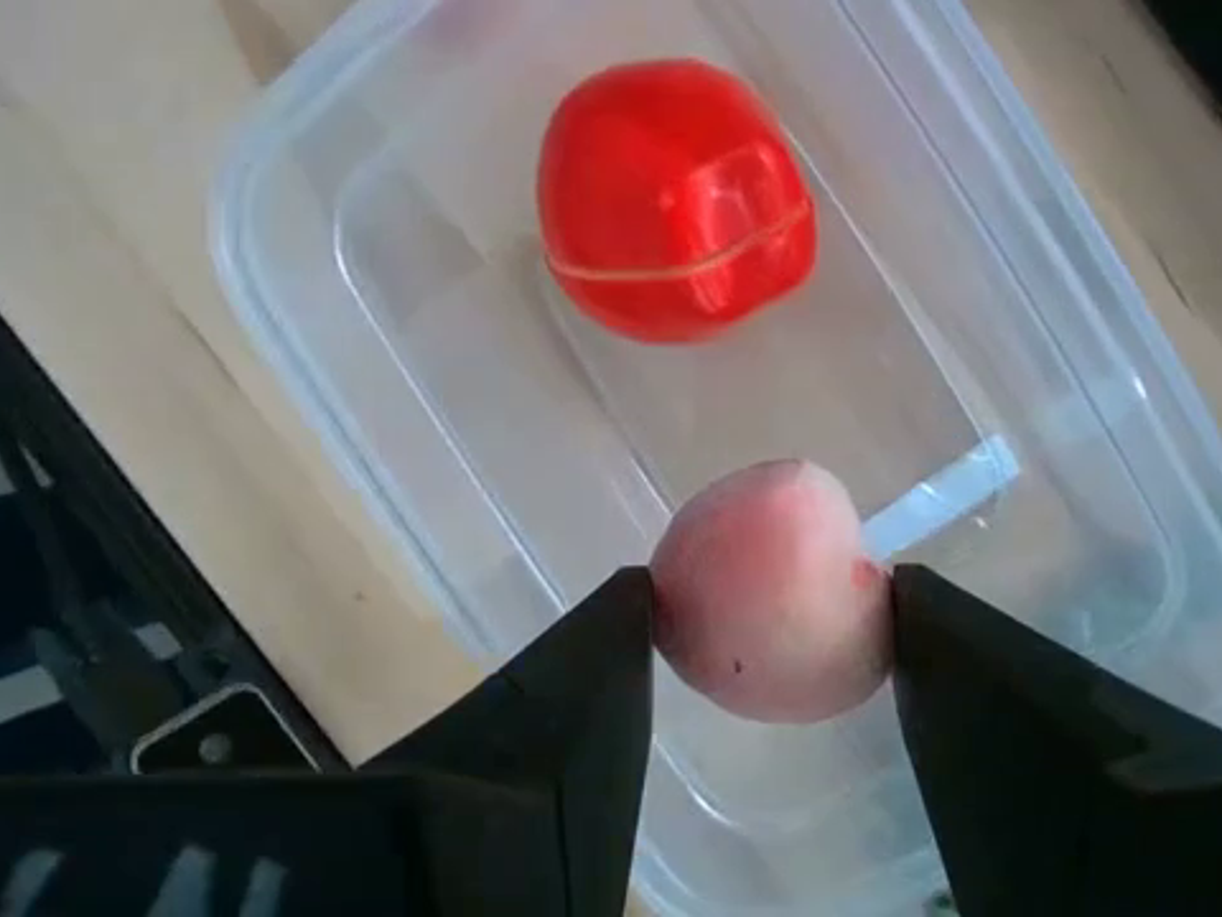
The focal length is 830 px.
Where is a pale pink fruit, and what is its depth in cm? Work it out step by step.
Position in the image: (770, 584)
Edges: (765, 465), (773, 722)
Apparent span = √((773 - 765)² + (722 - 465)²) = 257 px
Actual span ≈ 3.1 cm
Distance from the camera = focal length · actual span / apparent span = 830 · 3.1 / 257 = 10.0 cm
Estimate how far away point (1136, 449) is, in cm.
20.2
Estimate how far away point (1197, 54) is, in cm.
17.9
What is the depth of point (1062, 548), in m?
0.209
